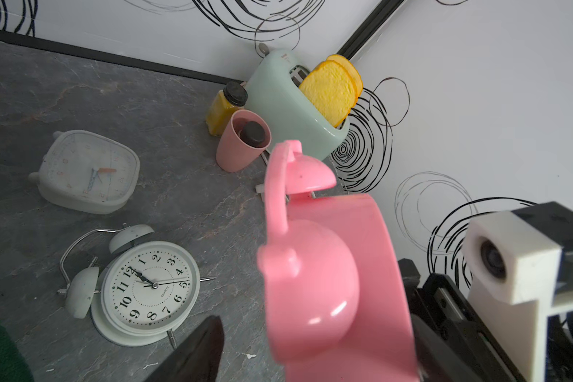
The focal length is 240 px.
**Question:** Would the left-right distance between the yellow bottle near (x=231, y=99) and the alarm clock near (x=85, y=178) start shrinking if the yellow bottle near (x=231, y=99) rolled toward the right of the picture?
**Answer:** no

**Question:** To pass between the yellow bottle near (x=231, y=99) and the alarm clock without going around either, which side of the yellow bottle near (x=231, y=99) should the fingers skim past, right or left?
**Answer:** left

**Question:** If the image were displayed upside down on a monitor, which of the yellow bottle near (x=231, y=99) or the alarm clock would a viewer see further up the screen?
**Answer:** the alarm clock

